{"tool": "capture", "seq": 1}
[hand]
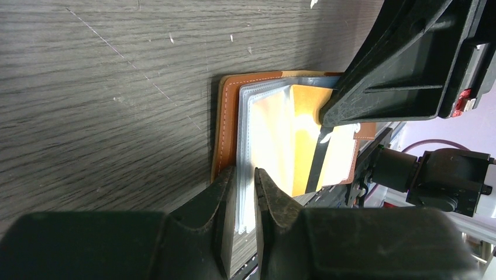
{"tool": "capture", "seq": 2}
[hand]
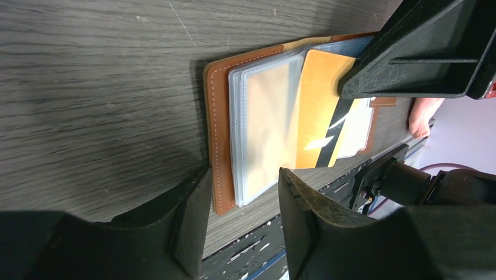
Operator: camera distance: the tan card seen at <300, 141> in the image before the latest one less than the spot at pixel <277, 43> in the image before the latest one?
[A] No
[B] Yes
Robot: [A] No
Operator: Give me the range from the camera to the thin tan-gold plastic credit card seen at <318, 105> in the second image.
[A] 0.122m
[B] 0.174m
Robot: [B] 0.174m
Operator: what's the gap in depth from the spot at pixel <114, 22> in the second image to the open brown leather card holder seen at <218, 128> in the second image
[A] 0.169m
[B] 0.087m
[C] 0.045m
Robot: [C] 0.045m
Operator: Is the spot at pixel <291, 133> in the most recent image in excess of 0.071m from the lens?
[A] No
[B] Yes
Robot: [B] Yes
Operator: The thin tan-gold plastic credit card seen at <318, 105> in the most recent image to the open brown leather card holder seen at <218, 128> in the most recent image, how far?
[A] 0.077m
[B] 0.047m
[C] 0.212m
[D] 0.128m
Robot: [A] 0.077m
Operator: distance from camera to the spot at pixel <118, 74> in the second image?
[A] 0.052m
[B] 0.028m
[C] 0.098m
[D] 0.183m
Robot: [C] 0.098m
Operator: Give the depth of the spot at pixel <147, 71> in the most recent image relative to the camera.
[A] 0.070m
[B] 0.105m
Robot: [B] 0.105m
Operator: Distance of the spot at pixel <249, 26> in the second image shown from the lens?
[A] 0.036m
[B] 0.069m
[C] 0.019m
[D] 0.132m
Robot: [D] 0.132m
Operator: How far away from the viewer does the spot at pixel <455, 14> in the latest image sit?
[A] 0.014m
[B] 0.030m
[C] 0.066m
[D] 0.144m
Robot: [D] 0.144m
